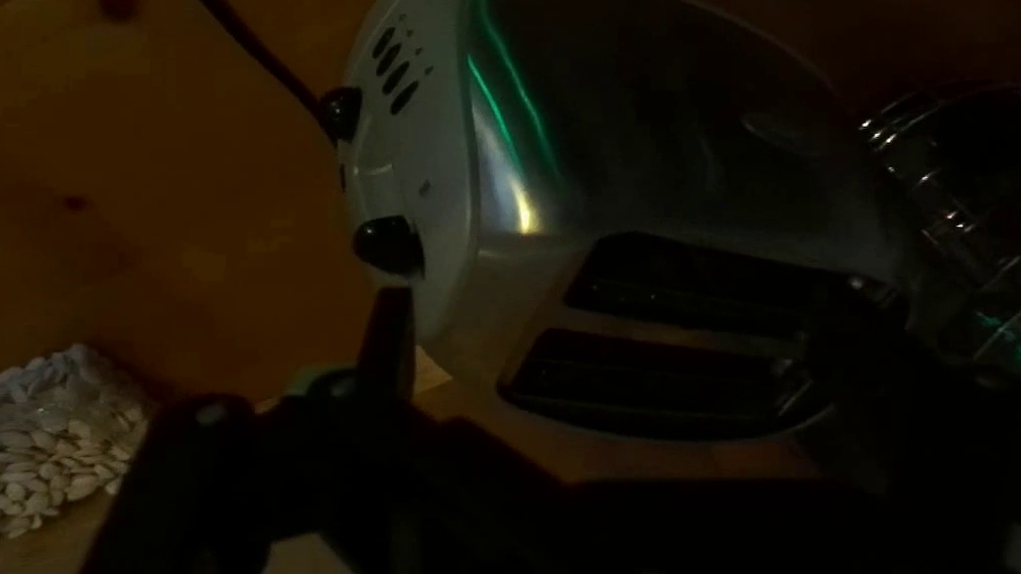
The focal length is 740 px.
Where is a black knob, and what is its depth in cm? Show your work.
Position in the image: (342, 112)
Opposite edges: (341, 87), (341, 141)
Size in pixels = 141 - 87 = 54 px
True size: about 2.4 cm
Distance from the camera = focal length * true size / size in pixels = 740 * 2.4 / 54 = 32.9 cm
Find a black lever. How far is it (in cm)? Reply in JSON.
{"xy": [386, 244], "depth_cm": 26.3}
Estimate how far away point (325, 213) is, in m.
0.434
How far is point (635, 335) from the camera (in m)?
0.286
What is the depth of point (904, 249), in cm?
30.9
